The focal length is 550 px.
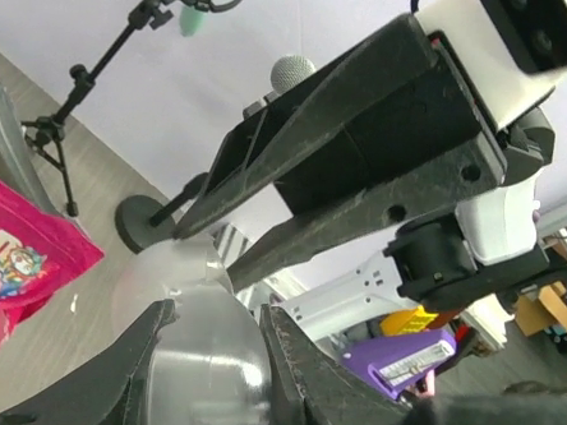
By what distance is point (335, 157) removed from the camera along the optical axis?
24.8 cm

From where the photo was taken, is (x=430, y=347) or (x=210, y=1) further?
(x=430, y=347)

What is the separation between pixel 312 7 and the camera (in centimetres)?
76.3

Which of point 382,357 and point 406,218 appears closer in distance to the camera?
point 406,218

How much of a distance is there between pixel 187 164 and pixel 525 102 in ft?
2.419

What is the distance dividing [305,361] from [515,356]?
13.968 feet

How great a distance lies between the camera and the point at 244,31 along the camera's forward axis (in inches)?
30.97

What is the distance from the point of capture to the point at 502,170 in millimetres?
229

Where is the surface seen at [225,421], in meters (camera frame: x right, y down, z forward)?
(-0.013, 0.045, 0.115)

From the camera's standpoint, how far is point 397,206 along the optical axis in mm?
235

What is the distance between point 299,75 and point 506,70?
0.403 m

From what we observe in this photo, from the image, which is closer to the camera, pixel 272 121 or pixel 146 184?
pixel 272 121

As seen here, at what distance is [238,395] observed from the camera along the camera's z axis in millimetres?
118

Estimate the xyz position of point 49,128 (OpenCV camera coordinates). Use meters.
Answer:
(-0.313, -0.113, 0.710)

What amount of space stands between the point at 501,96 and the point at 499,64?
0.012 m

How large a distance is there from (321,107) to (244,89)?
638 millimetres

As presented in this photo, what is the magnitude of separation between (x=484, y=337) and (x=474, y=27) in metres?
1.396

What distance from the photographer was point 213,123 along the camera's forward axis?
2.871 feet

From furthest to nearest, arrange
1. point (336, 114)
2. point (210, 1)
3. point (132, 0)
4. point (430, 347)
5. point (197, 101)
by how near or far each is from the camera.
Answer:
point (430, 347) → point (197, 101) → point (132, 0) → point (210, 1) → point (336, 114)

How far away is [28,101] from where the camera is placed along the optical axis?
2.625 ft

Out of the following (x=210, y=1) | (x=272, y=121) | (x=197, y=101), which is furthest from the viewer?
(x=197, y=101)

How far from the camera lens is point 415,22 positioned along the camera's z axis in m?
0.214

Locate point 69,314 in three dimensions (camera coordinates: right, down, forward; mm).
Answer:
(-271, 129, 668)
